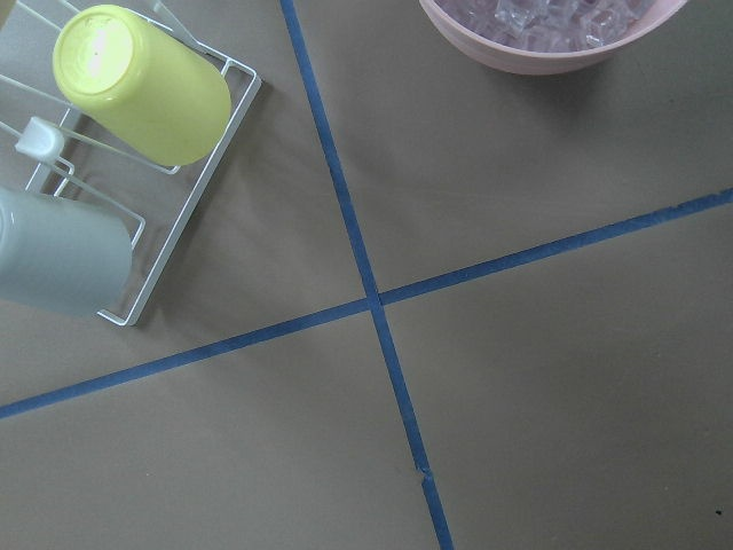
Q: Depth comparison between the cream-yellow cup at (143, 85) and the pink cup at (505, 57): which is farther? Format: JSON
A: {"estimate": "pink cup"}
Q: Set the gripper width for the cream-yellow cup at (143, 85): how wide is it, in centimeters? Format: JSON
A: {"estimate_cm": 6.3}
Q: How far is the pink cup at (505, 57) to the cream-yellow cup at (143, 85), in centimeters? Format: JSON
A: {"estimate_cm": 21.3}
